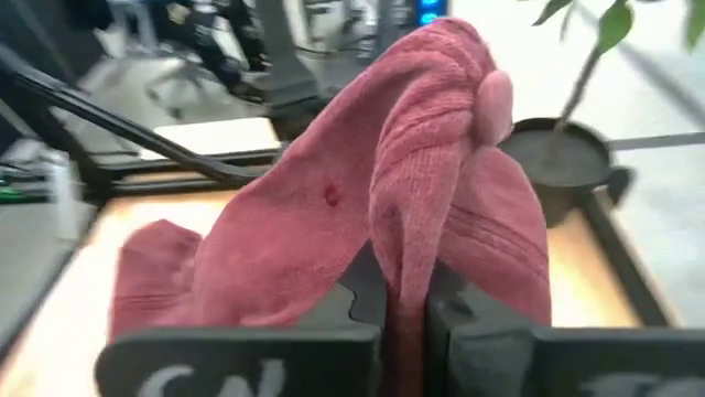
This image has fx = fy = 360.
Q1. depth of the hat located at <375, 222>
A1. 3.5 inches

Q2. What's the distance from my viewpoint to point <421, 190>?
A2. 3.3 inches

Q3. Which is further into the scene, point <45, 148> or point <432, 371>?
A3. point <45, 148>

